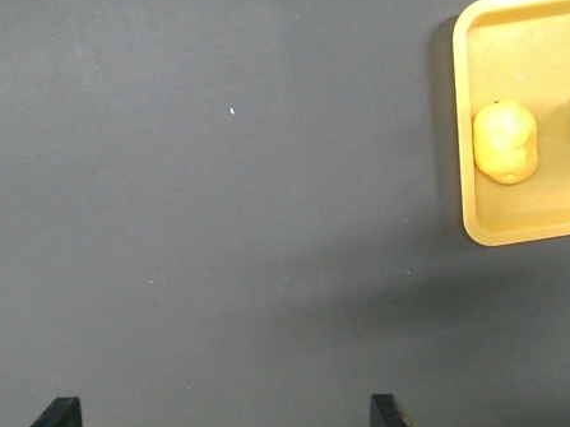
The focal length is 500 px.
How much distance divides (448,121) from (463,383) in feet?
1.083

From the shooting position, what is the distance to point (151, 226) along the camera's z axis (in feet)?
1.873

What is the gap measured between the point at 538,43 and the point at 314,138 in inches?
10.55

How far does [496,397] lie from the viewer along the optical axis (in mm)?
641

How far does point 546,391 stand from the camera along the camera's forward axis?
645mm

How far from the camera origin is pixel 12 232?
22.03 inches

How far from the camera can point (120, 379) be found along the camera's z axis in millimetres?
599

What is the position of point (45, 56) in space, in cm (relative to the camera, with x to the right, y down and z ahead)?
(-26.1, -17.1, 53.2)

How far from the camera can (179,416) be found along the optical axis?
613mm

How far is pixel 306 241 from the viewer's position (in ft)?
1.930

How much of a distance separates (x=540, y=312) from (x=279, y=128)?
39.8cm

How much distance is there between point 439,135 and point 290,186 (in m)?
0.180

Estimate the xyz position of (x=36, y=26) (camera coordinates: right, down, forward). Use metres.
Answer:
(-0.268, -0.202, 0.526)

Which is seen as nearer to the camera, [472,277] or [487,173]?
[487,173]

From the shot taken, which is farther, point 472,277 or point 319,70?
point 472,277

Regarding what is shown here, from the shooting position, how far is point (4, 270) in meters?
0.566

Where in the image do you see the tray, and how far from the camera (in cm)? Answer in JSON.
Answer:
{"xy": [561, 226], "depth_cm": 58.6}
